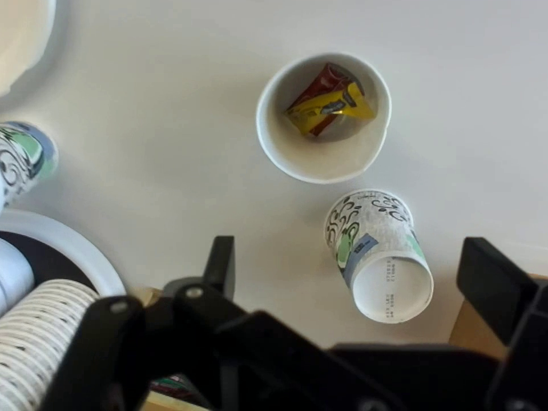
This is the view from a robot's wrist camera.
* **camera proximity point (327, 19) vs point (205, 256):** point (327, 19)
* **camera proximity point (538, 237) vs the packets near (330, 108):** packets near (330, 108)
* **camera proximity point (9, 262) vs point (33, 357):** point (33, 357)
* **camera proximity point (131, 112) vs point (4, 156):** point (4, 156)
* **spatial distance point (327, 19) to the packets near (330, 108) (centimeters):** 10
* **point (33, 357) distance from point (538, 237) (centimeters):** 47
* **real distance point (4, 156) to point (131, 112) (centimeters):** 11
